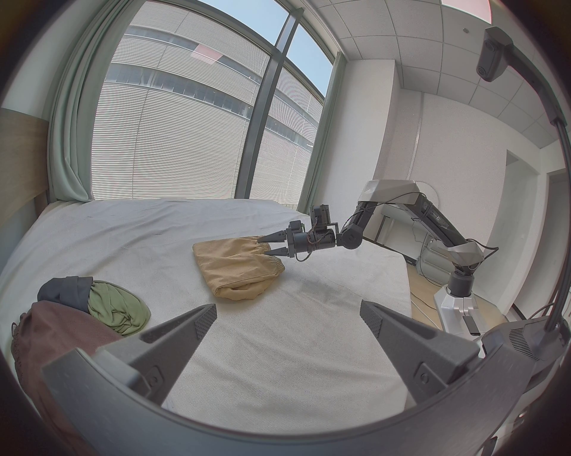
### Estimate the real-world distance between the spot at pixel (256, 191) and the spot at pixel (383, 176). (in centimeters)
201.4 centimeters

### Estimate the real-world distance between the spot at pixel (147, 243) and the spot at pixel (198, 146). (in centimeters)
101.3 centimeters

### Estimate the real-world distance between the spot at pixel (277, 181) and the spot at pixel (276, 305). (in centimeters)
166.4 centimeters

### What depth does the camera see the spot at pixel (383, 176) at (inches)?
85.0 inches

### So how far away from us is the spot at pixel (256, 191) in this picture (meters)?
1.657 meters

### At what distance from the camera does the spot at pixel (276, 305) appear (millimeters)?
356 millimeters

